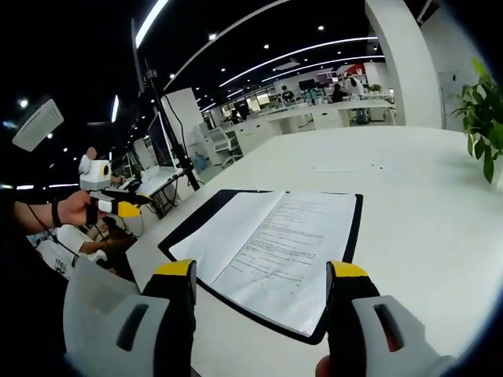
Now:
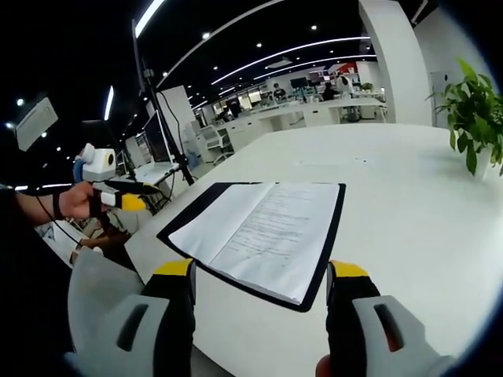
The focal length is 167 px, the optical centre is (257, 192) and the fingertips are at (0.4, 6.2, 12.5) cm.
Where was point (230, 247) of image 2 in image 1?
[234, 266]
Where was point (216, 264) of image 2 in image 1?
[219, 285]
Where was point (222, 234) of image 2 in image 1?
[226, 250]
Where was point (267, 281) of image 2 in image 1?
[275, 310]
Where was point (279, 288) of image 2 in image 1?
[288, 319]
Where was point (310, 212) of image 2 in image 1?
[324, 228]
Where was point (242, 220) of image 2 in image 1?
[248, 235]
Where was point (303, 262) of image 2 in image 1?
[315, 290]
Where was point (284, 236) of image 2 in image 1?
[295, 257]
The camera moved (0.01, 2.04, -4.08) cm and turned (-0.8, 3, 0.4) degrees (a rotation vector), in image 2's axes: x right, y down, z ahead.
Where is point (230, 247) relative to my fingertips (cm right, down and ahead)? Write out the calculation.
Match in image 1: (234, 266)
Lens distortion: too large to triangulate
Depth ≈ 31.5 cm
Right of the camera ≈ -5.4 cm
Down from the camera ≈ 10.8 cm
Offset = (right, down, depth) − fingertips = (-5.4, 10.8, 31.5) − (0.4, 6.2, 12.5) = (-5.8, 4.6, 19.0) cm
Between the fingers? no
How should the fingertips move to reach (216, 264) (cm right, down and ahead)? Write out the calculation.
Match in image 1: (219, 285)
Lens distortion: too large to triangulate
Depth ≈ 28.3 cm
Right of the camera ≈ -7.7 cm
Down from the camera ≈ 13.4 cm
Offset = (right, down, depth) − fingertips = (-7.7, 13.4, 28.3) − (0.4, 6.2, 12.5) = (-8.1, 7.2, 15.8) cm
Between the fingers? no
